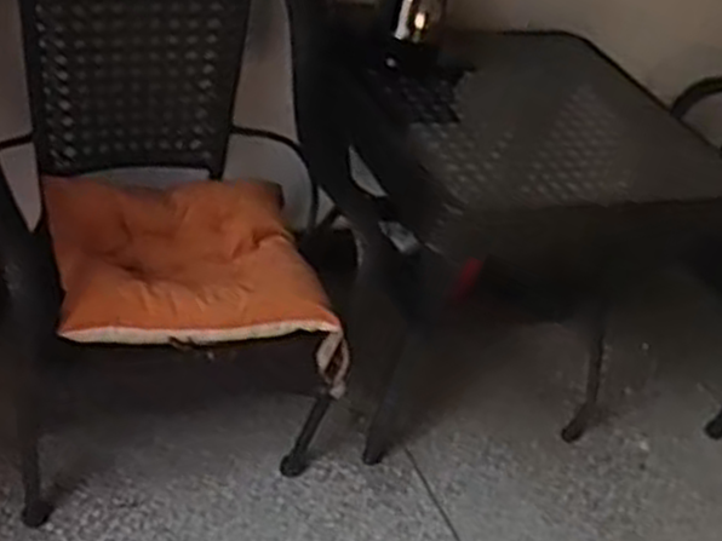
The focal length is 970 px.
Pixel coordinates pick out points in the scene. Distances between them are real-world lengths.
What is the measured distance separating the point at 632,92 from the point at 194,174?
3.005 ft

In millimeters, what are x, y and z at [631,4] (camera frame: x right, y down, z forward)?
(527, -522, 2058)

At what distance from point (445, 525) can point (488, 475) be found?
0.596ft

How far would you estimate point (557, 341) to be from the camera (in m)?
2.102

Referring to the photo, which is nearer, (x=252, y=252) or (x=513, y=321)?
(x=252, y=252)

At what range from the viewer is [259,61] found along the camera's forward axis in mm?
1804

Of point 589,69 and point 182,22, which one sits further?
point 589,69

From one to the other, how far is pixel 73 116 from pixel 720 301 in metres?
1.375

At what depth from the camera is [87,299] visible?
4.564ft

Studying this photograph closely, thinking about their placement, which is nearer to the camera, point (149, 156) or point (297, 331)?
point (297, 331)

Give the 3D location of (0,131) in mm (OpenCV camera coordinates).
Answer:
(-595, -232, 1573)

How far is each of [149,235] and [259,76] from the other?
14.99 inches

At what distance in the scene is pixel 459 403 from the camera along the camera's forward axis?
209.5 cm

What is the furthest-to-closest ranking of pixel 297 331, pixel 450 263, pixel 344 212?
pixel 344 212 > pixel 450 263 > pixel 297 331

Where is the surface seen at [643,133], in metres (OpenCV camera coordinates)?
(0.566, -0.272, 2.089)

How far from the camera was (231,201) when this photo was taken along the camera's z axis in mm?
1690

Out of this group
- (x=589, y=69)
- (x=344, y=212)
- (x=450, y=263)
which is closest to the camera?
(x=450, y=263)

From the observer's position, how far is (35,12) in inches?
60.89

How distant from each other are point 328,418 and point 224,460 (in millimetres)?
229

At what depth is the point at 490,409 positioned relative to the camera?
2087 millimetres

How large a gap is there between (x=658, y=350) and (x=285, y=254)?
101.8 centimetres

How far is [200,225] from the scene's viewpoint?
5.426 feet

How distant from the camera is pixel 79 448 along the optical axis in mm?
1691
